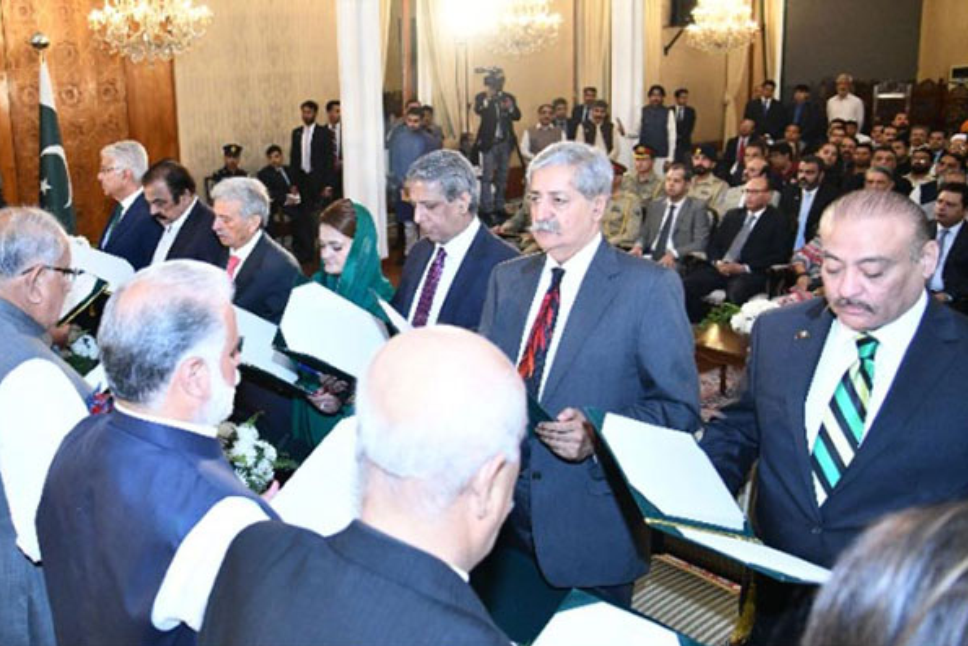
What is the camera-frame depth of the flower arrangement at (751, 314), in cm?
598.8
